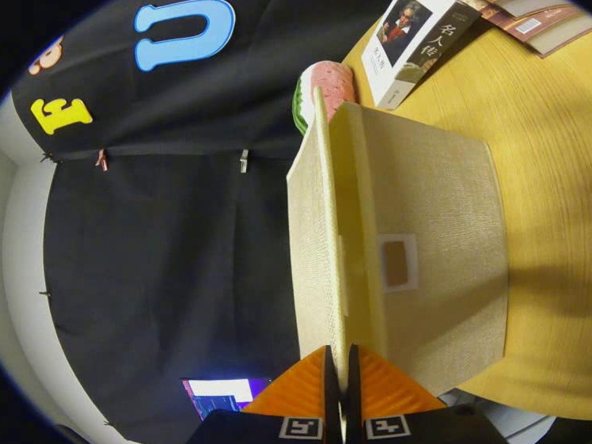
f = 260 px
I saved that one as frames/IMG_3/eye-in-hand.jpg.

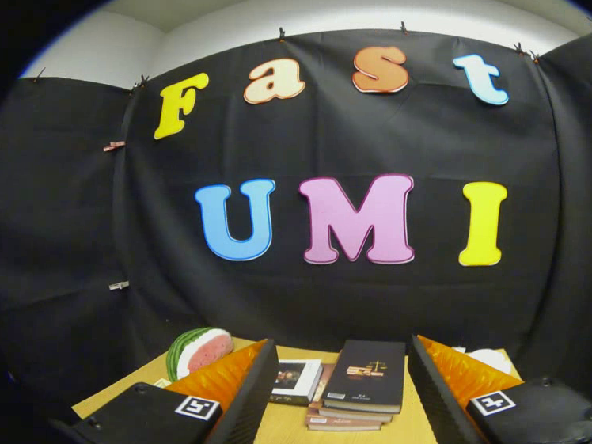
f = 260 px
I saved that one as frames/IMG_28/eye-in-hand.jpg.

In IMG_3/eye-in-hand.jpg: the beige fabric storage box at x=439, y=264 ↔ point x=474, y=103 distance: 24 cm
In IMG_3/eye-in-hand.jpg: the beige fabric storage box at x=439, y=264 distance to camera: 16 cm
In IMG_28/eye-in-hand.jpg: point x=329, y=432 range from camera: 38 cm
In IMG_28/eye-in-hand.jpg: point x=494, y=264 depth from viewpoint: 70 cm
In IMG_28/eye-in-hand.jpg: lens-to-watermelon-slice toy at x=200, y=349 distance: 67 cm
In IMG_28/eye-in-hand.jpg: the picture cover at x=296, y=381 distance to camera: 53 cm
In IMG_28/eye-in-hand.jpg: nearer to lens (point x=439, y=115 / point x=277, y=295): Point x=439, y=115
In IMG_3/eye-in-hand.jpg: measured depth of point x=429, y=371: 14 cm
